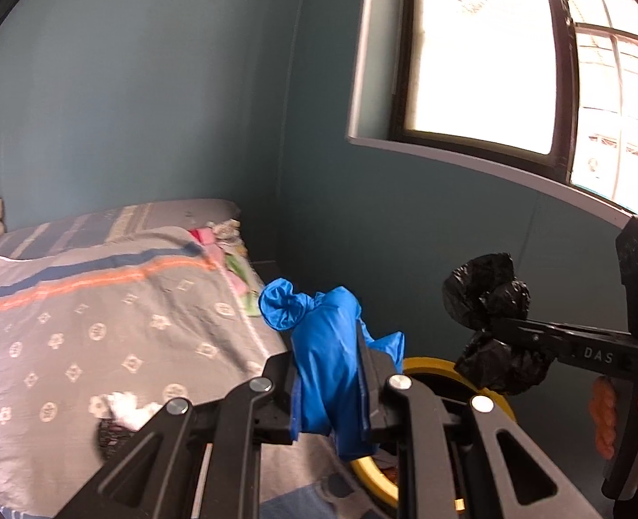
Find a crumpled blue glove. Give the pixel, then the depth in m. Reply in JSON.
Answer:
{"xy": [322, 340], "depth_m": 0.095}

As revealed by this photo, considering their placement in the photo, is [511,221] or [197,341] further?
[197,341]

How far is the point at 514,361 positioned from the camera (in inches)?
5.57

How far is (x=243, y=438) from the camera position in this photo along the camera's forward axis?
56mm

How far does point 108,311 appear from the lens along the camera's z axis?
487 millimetres

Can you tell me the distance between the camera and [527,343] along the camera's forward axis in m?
0.143

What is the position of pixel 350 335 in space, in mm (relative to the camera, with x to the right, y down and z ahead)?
(12, 29, 101)

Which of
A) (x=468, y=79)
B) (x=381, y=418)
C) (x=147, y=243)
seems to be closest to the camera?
(x=381, y=418)

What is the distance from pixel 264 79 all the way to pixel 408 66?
94.6 centimetres

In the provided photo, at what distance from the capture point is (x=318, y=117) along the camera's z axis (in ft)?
3.561

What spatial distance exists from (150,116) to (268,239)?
113.0cm

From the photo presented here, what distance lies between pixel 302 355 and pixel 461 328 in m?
0.543

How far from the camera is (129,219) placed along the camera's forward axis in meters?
1.123

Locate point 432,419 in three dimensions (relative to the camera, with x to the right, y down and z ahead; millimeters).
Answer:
(31, 44, 61)

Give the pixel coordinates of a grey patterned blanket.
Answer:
(84, 318)

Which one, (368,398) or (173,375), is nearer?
(368,398)

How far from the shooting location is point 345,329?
0.334 ft

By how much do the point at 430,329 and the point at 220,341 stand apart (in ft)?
1.577

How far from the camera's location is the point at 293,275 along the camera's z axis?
1553 mm
